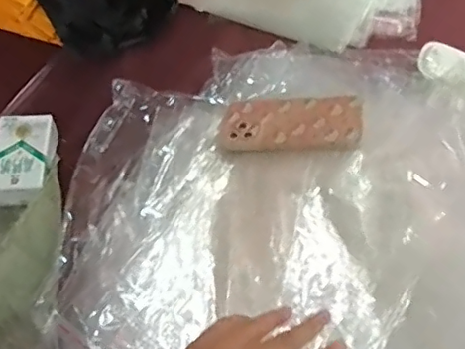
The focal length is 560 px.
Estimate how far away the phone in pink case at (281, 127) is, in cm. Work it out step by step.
Opposite edges: (219, 127), (363, 121)
Physical size ≈ 17.2 cm
Size in pixels = sqrt((363 - 219)^2 + (127 - 121)^2) = 144 px
Distance = focal length * physical size / size in pixels = 560 * 17.2 / 144 = 66.9 cm
